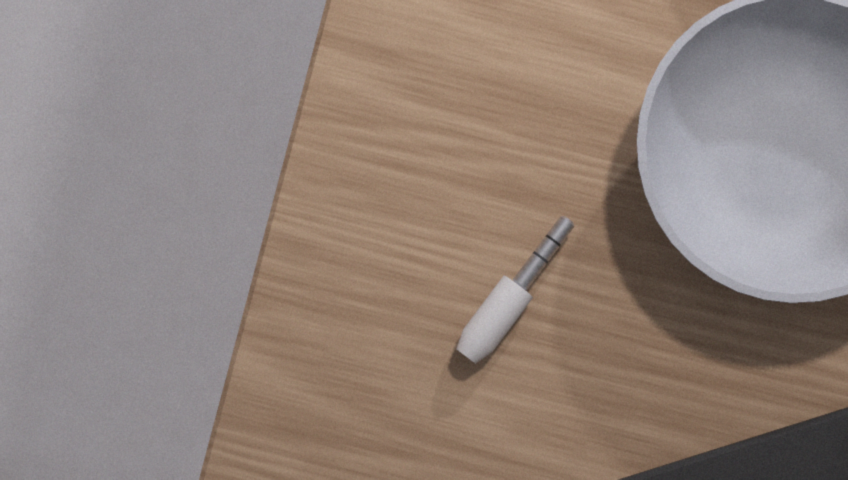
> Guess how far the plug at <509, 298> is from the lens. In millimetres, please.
About 758 mm
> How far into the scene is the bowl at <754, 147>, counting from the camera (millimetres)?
About 770 mm
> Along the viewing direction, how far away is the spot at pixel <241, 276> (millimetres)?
About 1559 mm
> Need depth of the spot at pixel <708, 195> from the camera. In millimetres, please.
About 768 mm
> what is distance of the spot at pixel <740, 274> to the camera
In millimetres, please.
About 748 mm
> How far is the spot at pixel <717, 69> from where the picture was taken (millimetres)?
About 766 mm
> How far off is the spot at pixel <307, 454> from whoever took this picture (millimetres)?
About 768 mm
